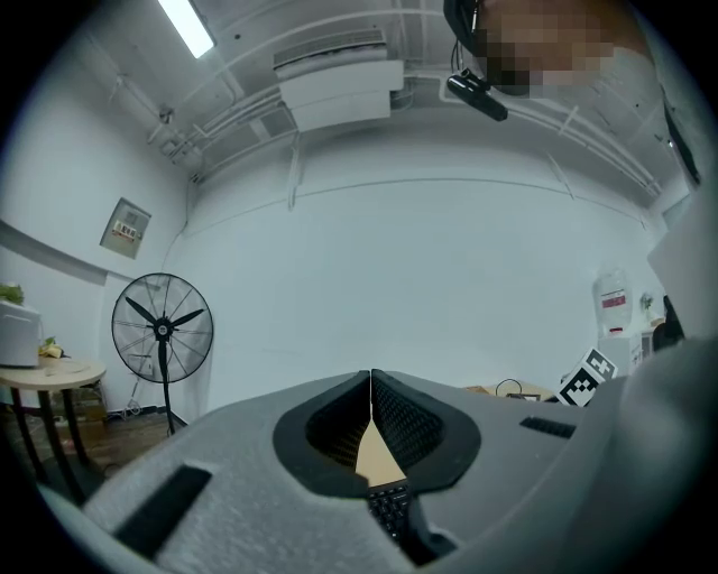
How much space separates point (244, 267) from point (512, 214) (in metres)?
1.96

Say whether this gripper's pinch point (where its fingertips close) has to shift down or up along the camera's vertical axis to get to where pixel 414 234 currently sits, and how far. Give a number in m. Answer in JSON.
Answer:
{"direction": "up", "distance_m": 0.366}

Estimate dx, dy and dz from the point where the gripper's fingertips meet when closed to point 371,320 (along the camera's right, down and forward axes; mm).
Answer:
(37, 121, 773)

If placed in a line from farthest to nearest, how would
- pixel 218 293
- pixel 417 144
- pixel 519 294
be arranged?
pixel 417 144 → pixel 218 293 → pixel 519 294

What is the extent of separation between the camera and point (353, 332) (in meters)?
0.88

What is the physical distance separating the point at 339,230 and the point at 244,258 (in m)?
0.77

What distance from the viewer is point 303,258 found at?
1.03 metres

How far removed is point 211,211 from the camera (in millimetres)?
1379

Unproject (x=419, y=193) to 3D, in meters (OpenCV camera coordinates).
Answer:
(0.377, -0.637, 1.034)

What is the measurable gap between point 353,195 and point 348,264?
522mm

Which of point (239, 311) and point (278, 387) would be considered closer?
point (278, 387)

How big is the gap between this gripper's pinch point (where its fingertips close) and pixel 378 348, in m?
0.78

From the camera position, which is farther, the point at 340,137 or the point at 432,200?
the point at 340,137

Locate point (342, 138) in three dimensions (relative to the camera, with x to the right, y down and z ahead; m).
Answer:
(-0.202, -1.467, 1.347)

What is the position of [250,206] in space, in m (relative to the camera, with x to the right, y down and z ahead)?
(-0.992, -0.710, 1.254)

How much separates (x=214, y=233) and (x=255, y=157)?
3.375 feet

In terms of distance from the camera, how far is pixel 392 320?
0.87 m

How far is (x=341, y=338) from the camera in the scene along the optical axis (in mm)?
883

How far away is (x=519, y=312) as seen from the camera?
30.08 inches

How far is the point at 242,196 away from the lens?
1.32 metres

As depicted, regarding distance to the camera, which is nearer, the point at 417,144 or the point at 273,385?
the point at 273,385

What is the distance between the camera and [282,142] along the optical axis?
4.613 ft

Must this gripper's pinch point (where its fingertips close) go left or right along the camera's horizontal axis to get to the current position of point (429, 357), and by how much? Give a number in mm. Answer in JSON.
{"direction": "right", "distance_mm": 326}

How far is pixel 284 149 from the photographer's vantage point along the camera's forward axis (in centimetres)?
141.1

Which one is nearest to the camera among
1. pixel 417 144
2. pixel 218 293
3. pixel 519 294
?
pixel 519 294

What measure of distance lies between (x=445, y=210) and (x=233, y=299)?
1.58 m

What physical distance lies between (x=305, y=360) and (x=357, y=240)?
76.4cm
